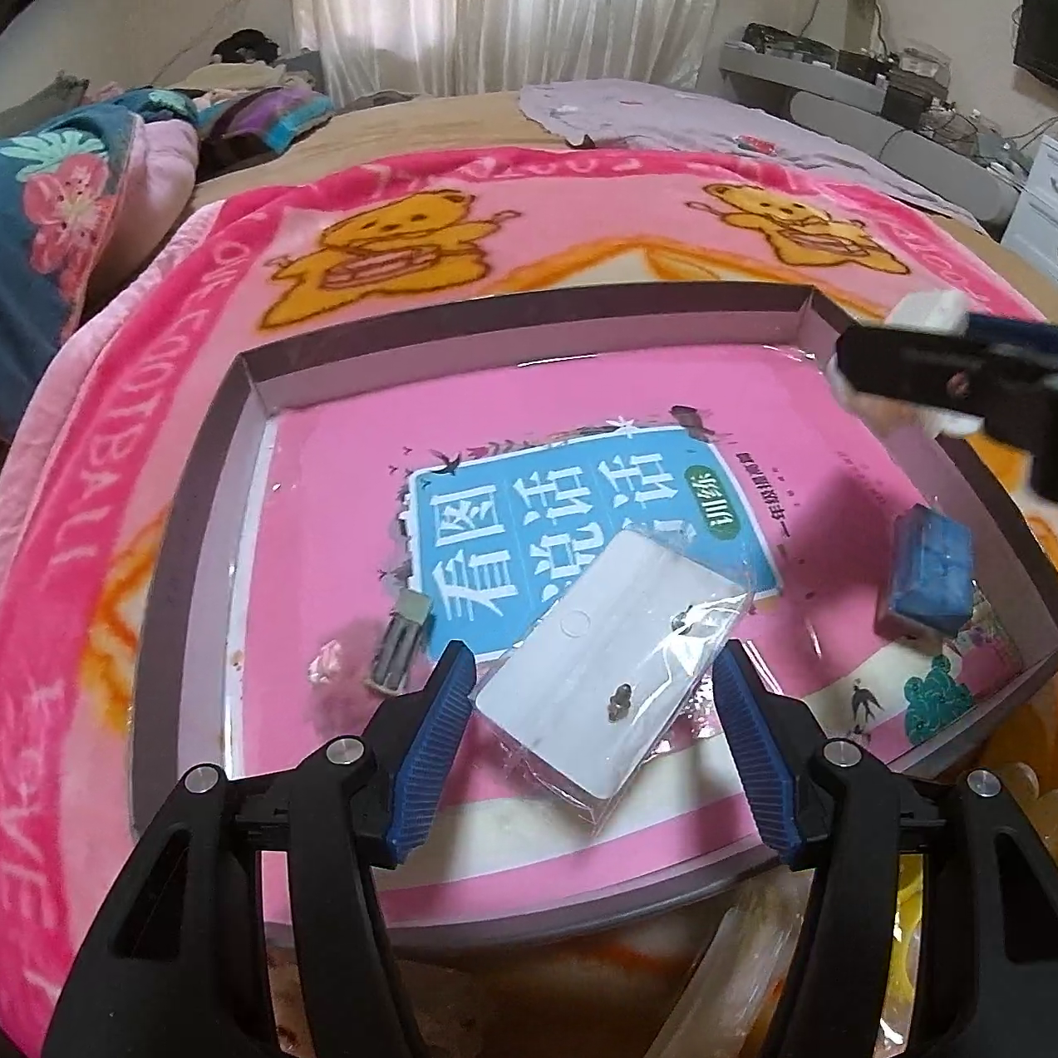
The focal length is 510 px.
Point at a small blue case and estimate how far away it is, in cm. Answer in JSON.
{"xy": [931, 590], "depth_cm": 14.3}
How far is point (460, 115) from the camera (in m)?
0.756
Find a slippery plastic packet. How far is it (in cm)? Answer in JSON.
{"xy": [580, 703], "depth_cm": 10.7}
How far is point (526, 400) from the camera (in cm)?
22.3
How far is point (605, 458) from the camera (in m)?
0.199
